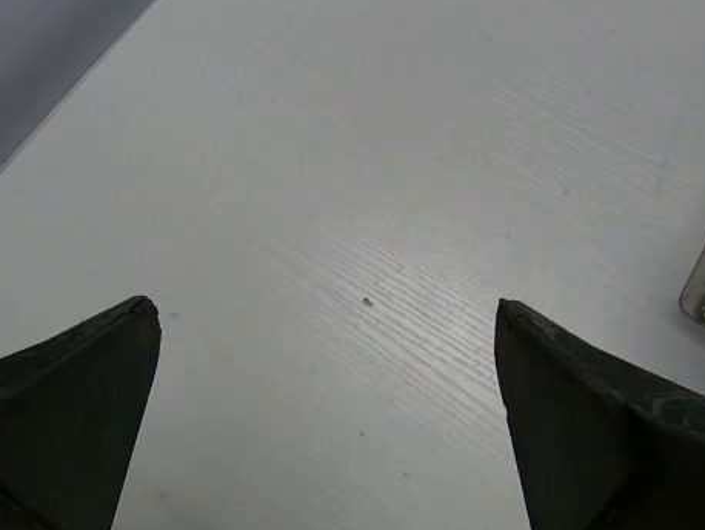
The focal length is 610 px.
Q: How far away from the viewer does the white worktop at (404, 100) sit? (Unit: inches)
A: Roughly 16.5 in from the viewpoint.
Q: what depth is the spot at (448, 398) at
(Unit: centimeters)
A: 36.8 cm or so.
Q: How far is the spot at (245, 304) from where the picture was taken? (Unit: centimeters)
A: Around 38.1 cm.
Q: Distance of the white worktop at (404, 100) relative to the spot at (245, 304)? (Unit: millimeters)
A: Straight line: 177 mm.
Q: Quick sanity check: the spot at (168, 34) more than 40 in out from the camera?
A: no
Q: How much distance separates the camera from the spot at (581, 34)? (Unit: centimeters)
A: About 43.6 cm.
